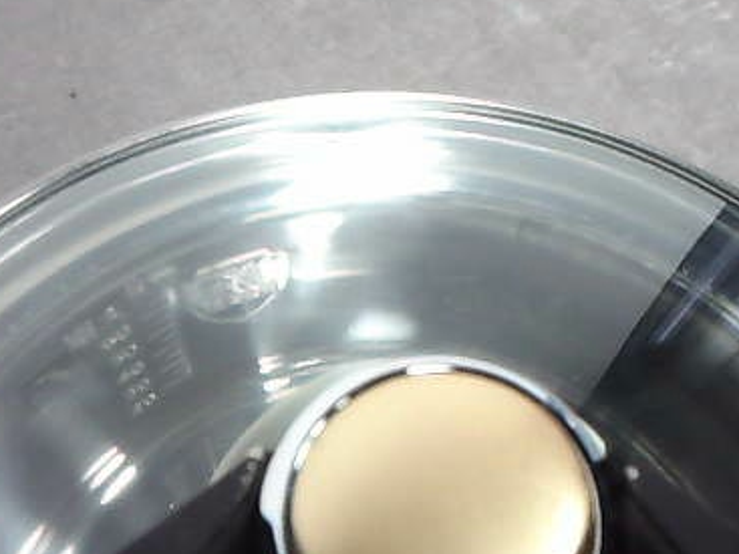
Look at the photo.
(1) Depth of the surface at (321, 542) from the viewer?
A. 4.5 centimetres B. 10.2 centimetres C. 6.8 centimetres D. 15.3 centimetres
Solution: B.
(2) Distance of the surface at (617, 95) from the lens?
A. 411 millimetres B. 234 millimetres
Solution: A.
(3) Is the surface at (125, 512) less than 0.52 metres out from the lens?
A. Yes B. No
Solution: A.
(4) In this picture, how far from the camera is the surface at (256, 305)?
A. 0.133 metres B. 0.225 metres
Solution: B.
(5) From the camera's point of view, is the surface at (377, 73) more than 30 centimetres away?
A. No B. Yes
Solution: B.
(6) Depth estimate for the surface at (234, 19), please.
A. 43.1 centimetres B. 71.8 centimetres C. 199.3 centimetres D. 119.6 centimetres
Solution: A.
